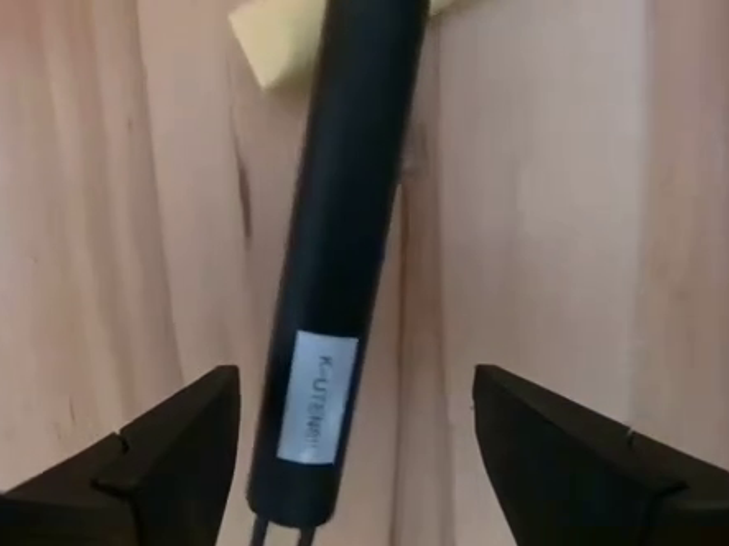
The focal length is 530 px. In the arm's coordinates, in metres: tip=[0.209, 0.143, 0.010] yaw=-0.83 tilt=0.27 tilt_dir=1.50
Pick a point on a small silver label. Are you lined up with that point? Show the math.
Small silver label: pixel (323, 359)
Spot straight below the gripper: (359, 394)
Offset right in the image ≈ -0.007 m
Offset up in the image ≈ 0.007 m
Image right, in the arm's axes = (cos(yaw), sin(yaw)) = (cos(-0.83), sin(-0.83)) = (0.675, -0.738)
Image up, in the arm's axes = (-sin(yaw), cos(yaw)) = (0.738, 0.675)
Move = offset right × image right + offset up × image up = -0.007 × (0.675, -0.738) + 0.007 × (0.738, 0.675) = (0.000, 0.010) m
Goal = tip + move = (0.209, 0.143) + (0.000, 0.010) = (0.209, 0.153) m
Length of the move = √(0.000² + 0.010²) = 0.010 m
Lined up (within 0.02 m)? 0.010 < 0.02, so yes
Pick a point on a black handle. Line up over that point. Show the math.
Black handle: pixel (374, 27)
Spot straight below the gripper: (359, 394)
Offset right in the image ≈ 0.003 m
Offset up in the image ≈ 0.069 m
Image right, in the arm's axes = (cos(yaw), sin(yaw)) = (cos(-0.83), sin(-0.83)) = (0.675, -0.738)
Image up, in the arm's axes = (-sin(yaw), cos(yaw)) = (0.738, 0.675)
Move = offset right × image right + offset up × image up = 0.003 × (0.675, -0.738) + 0.069 × (0.738, 0.675) = (0.053, 0.044) m
Goal = tip + move = (0.209, 0.143) + (0.053, 0.044) = (0.262, 0.187) m
Length of the move = √(0.053² + 0.044²) = 0.069 m
Lined up already (within 0.02 m)? 0.069 ≥ 0.02, so no
